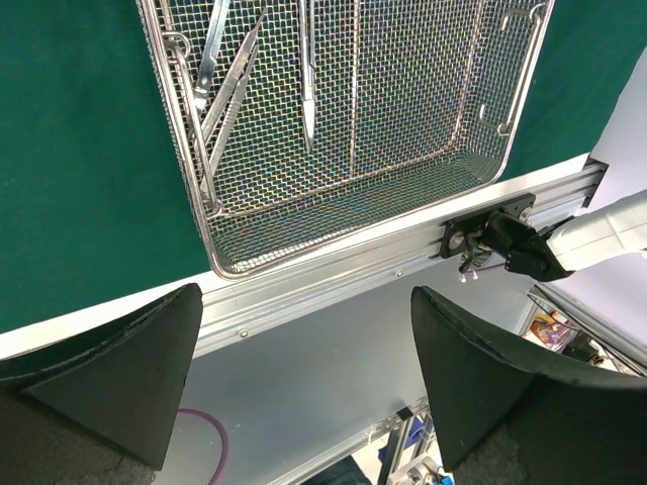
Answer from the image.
[INFO] range to pixel 562,352: 1401 mm
[INFO] range to pixel 445,354: 110 mm
[INFO] range to pixel 392,294: 609 mm
[INFO] range to pixel 635,314: 754 mm
[INFO] range to pixel 612,426: 49 mm
[INFO] range to pixel 105,147: 293 mm
